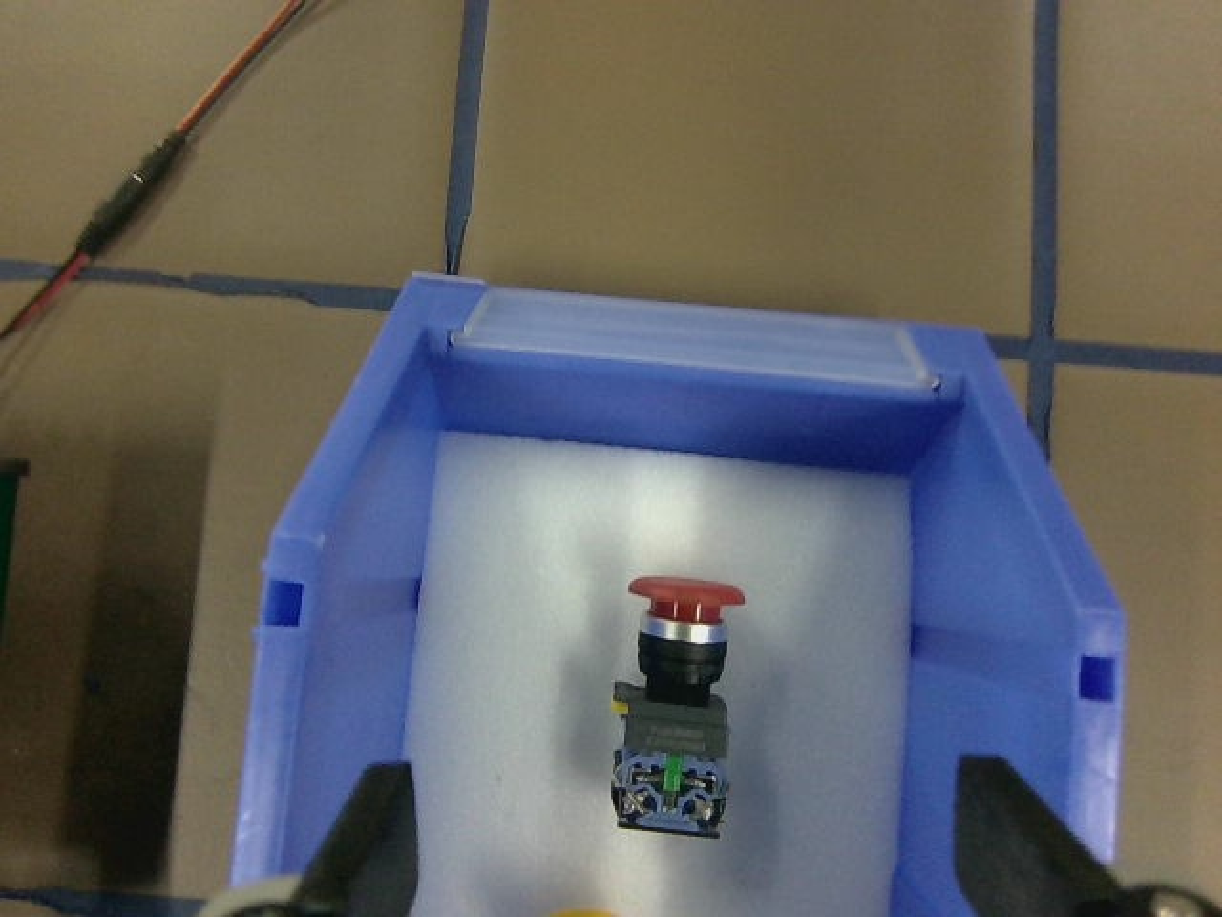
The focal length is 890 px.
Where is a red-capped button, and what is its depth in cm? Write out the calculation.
Pixel: (680, 600)
Endpoints: (632, 594), (734, 605)
Size in the image = √((734 - 632)² + (605 - 594)²) = 103 px
Real size ≈ 3.3 cm
Depth = focal length × real size / size in the image = 890 × 3.3 / 103 = 28.5 cm
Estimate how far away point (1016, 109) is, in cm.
36.2
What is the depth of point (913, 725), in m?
0.302
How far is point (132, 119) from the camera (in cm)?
36.6
